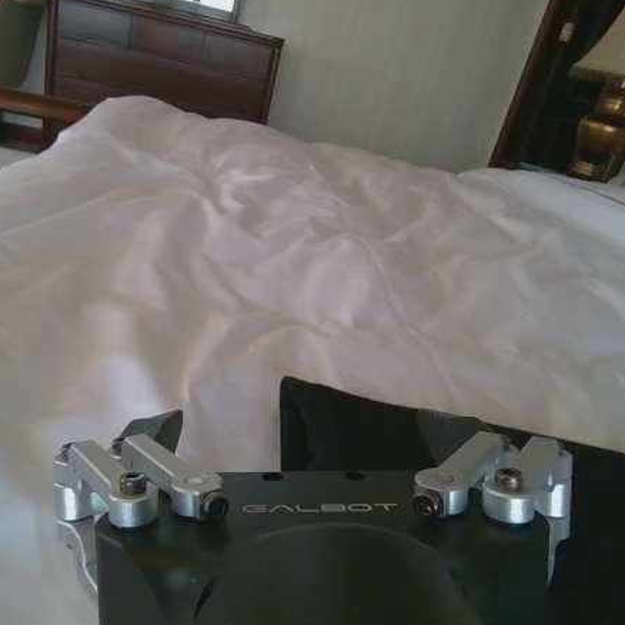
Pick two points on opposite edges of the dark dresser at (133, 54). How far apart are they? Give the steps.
True size: about 112.6 cm
Edges: (48, 41), (275, 78)
Size in the image = sqrt((275 - 48)^2 + (78 - 41)^2) = 230 px
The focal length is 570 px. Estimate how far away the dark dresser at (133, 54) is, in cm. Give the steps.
Distance from the camera = focal length * true size / size in the image = 570 * 112.6 / 230 = 279.1 cm
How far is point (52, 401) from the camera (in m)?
0.333
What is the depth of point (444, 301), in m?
0.636
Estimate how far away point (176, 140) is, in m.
1.179
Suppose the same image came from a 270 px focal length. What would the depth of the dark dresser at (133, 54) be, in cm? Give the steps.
Distance from the camera = focal length * true size / size in the image = 270 * 112.6 / 230 = 132.2 cm
